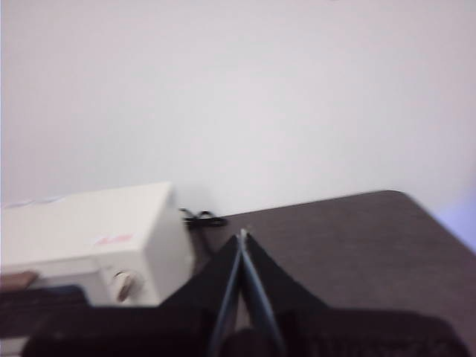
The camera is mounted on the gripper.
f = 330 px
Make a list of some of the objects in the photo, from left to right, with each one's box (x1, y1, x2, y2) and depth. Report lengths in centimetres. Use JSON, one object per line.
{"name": "white box", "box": [1, 183, 193, 306], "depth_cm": 42.9}
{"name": "black cable", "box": [180, 208, 228, 257], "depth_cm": 85.4}

